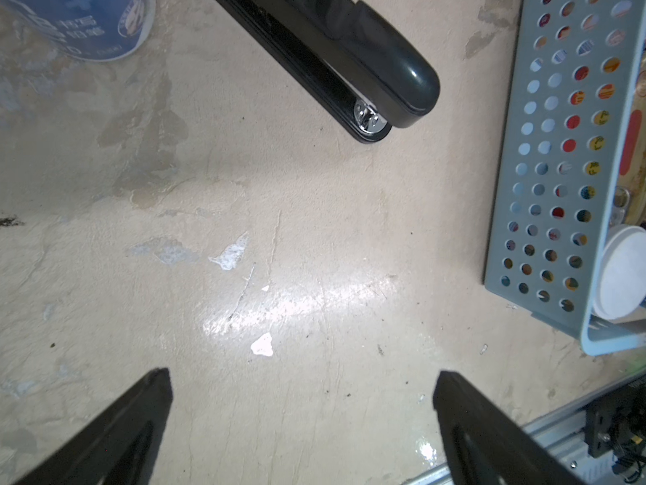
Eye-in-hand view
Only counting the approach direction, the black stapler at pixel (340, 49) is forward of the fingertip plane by 10.5cm.
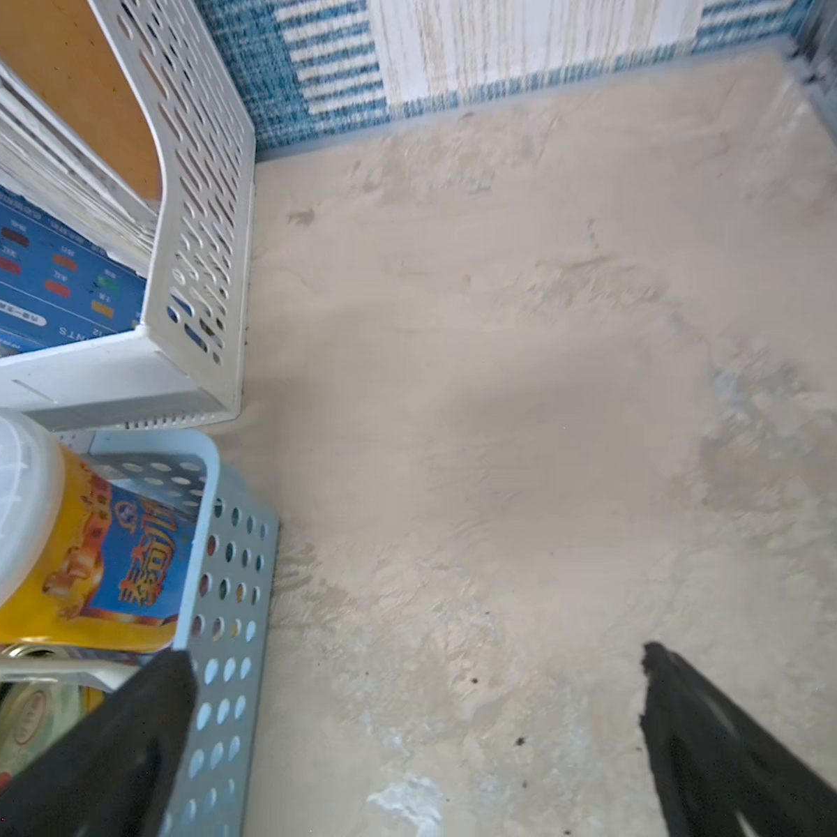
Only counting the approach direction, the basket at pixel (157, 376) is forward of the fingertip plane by 17.3cm.
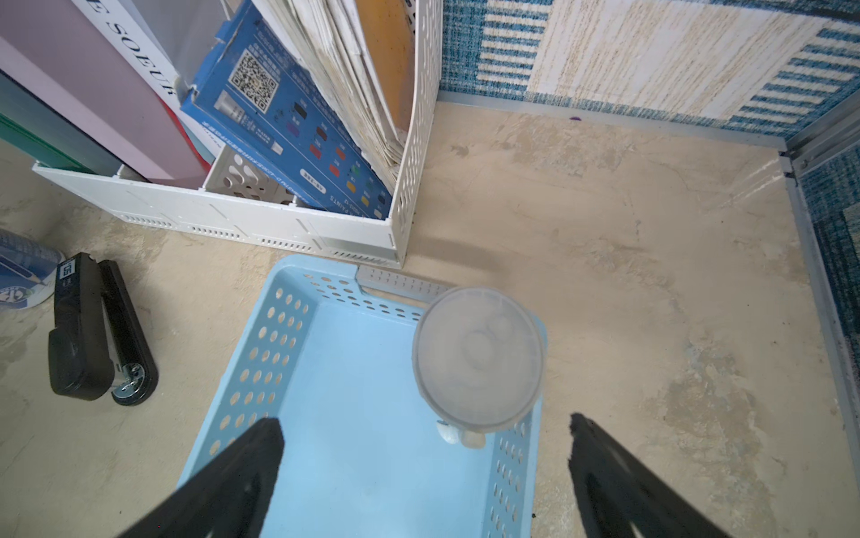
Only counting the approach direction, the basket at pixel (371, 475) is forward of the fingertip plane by 9.5cm.
